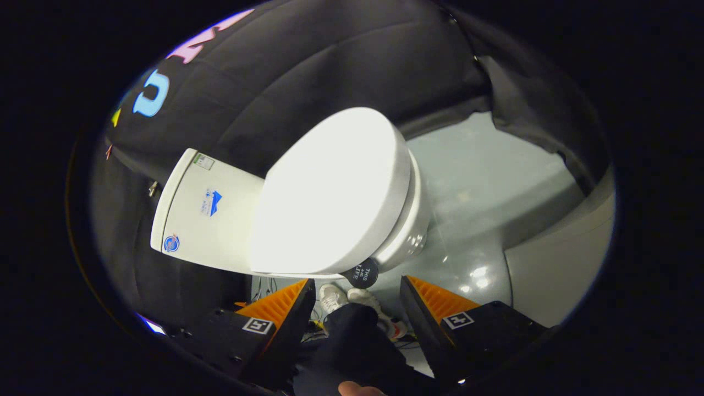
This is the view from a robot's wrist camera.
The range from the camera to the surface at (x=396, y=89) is 49.2 centimeters.
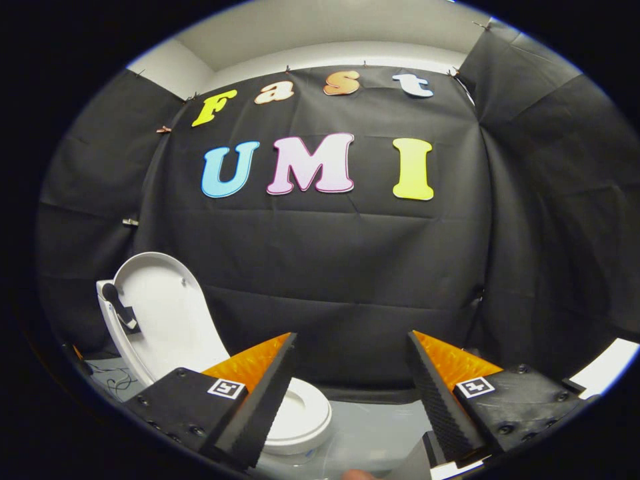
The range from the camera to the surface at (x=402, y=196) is 71.5 centimeters.
